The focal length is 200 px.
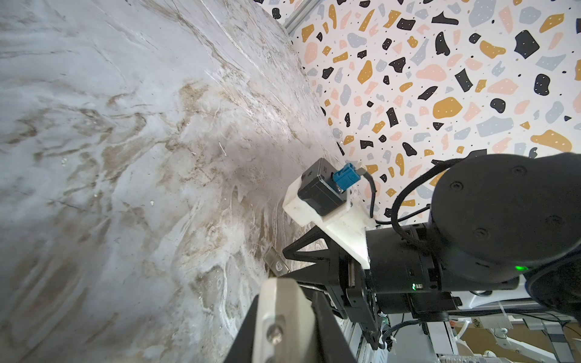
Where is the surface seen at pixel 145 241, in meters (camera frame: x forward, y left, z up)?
(0.162, 0.112, -0.037)

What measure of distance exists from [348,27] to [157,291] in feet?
2.618

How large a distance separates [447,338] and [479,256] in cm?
78.8

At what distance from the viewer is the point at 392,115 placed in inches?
25.19

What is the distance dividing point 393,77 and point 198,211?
0.679m

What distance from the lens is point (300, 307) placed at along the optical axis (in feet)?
0.222

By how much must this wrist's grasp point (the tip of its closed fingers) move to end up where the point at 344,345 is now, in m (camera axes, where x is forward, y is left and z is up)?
(-0.034, -0.018, 0.008)

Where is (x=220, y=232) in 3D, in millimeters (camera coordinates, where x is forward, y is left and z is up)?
(218, 70, -41)

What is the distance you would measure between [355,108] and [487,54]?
334mm

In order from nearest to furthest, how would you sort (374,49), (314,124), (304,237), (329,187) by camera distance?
(329,187), (304,237), (314,124), (374,49)

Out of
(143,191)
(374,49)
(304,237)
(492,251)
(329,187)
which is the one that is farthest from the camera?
(374,49)

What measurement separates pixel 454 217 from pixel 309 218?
0.301 feet

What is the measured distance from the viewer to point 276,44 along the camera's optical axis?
22.04 inches

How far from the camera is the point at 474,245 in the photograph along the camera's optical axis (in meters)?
0.108

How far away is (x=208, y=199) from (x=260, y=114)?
0.201 meters

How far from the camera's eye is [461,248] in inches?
4.34

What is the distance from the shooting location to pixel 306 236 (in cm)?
24.5

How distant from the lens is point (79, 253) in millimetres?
132

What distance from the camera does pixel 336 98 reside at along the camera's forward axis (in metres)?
0.707

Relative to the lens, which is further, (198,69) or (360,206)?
(198,69)

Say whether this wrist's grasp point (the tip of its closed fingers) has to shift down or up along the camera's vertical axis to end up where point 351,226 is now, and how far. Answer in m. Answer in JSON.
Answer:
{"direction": "up", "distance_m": 0.022}

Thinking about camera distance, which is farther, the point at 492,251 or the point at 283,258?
the point at 283,258

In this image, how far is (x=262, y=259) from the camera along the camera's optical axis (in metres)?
0.248

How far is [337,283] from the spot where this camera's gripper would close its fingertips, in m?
0.098

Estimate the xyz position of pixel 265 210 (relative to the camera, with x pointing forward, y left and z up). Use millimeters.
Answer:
(283, 29, -26)

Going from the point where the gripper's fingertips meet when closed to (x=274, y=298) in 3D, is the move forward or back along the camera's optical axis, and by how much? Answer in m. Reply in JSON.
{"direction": "back", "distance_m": 0.027}
